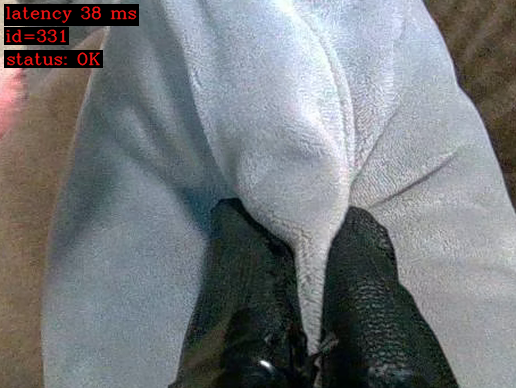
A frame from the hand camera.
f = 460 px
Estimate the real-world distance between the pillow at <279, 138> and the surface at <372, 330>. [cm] 3.5 cm.
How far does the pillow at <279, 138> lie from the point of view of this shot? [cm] 8.0 cm.
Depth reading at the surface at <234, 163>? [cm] 8.3 cm.
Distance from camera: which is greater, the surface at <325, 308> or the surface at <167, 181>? The surface at <167, 181>.
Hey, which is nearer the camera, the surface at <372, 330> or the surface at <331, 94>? The surface at <372, 330>.
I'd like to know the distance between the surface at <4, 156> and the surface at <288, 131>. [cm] 46.1 cm.
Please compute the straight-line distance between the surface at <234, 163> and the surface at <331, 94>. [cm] 2.3 cm.
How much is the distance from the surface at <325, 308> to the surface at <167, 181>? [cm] 5.8 cm.
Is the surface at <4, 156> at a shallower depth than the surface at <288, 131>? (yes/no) No.
